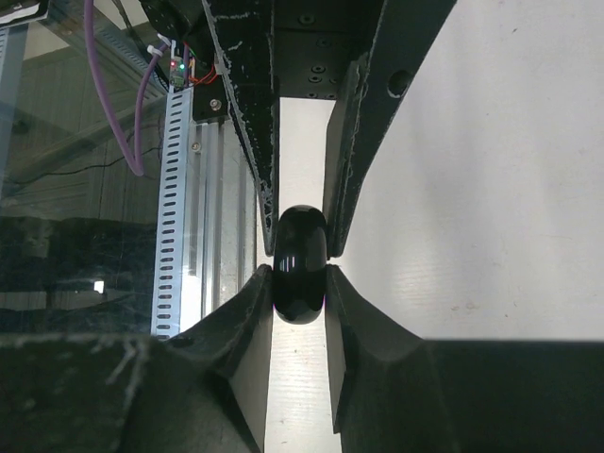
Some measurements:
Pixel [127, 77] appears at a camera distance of 0.524 metres.
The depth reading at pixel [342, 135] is 0.136 metres.
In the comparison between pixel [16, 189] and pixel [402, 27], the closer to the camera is pixel [402, 27].
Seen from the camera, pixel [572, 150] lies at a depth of 0.316 metres.
